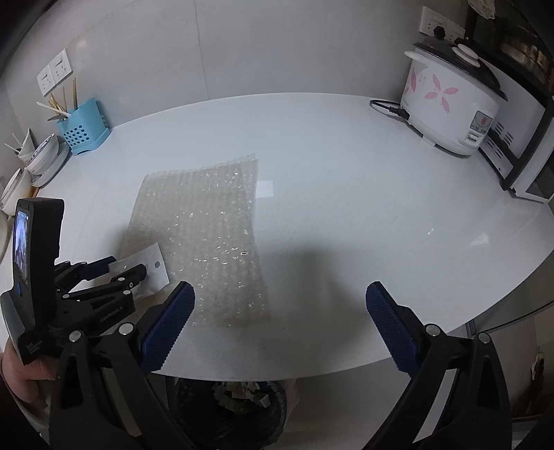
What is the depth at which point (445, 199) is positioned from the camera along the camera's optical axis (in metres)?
0.28

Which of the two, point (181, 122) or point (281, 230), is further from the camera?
point (181, 122)

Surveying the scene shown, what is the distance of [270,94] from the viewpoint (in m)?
0.45

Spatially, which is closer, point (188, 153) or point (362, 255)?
point (362, 255)

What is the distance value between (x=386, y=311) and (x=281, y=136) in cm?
32.7

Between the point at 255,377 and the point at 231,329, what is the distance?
0.05 m

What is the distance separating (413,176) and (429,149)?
0.13 meters

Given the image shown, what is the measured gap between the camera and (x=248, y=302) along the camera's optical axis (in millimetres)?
197

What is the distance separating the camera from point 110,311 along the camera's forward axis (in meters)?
0.11

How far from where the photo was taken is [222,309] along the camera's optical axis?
0.19m

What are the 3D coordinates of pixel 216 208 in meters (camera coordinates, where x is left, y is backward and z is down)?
(0.083, -0.259, -0.022)

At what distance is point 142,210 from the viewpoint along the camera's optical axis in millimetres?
259

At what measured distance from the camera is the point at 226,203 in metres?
0.26

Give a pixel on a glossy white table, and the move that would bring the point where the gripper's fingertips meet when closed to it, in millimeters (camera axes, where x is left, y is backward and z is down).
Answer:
[346, 166], offset (-96, -175, -126)

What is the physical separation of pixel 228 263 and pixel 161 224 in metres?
0.11

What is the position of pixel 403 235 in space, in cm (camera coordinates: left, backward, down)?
(-15.3, -23.9, 1.2)

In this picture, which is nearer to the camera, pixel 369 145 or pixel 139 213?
pixel 139 213

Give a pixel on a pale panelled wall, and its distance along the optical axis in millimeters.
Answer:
[277, 45], 343 millimeters

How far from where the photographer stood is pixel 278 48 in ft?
1.15
